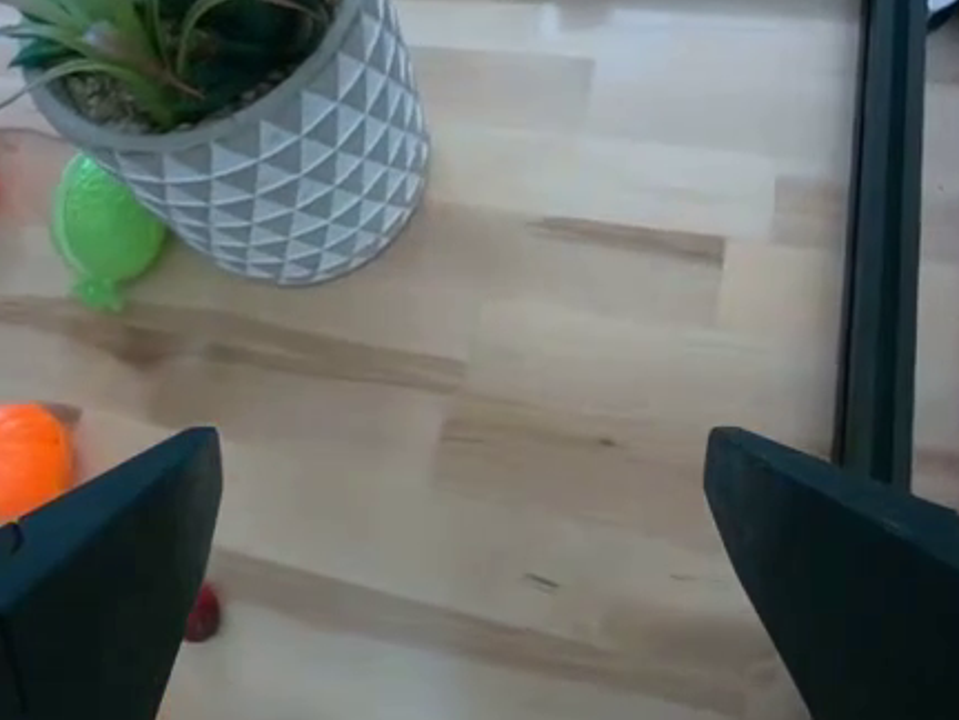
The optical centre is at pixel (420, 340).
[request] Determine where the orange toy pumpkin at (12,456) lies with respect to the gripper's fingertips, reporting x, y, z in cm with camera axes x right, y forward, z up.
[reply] (-18.3, 19.6, -3.3)
